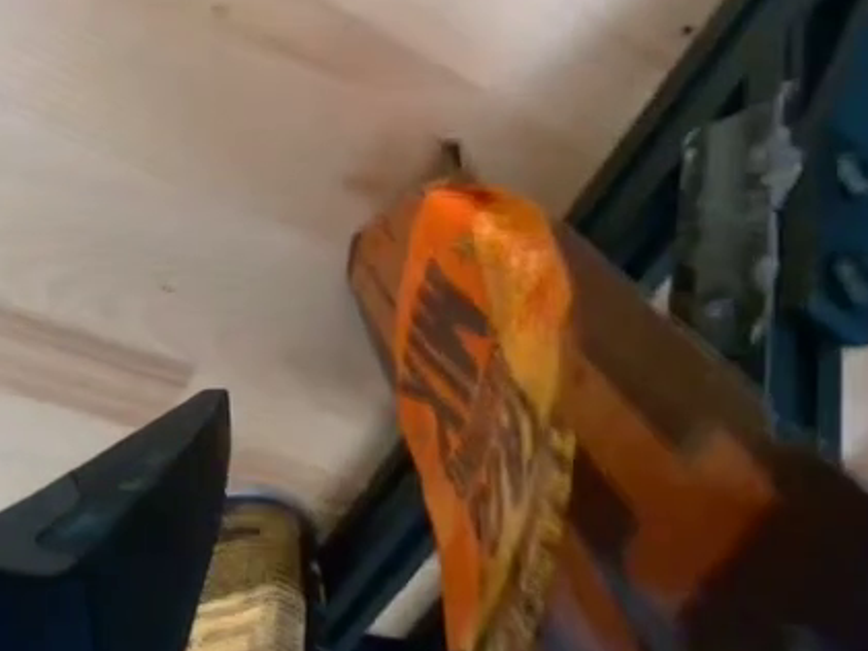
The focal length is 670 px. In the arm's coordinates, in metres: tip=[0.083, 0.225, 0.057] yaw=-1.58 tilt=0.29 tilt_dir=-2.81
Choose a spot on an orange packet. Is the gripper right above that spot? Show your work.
Orange packet: at (510, 406)
Going straight down, the gripper lands at: (361, 238)
Offset right in the picture ≈ 0.014 m
Offset up in the picture ≈ 0.008 m (measured in the arm's xy plane; from this camera angle, the point appears below the landing spot)
Picture right, in the arm's axes = (cos(yaw), sin(yaw)) = (cos(-1.58), sin(-1.58)) = (-0.009, -1.000)
Picture up, in the arm's axes = (-sin(yaw), cos(yaw)) = (1.000, -0.009)
Move = offset right × picture right + offset up × picture up = 0.014 × (-0.009, -1.000) + 0.008 × (1.000, -0.009) = (0.008, -0.014) m
Goal = tip + move = (0.083, 0.225) + (0.008, -0.014) = (0.091, 0.211) m
Distance to move = √(0.008² + (-0.014)²) = 0.016 m
Lined up (within 0.02 m)? 0.016 < 0.02, so yes
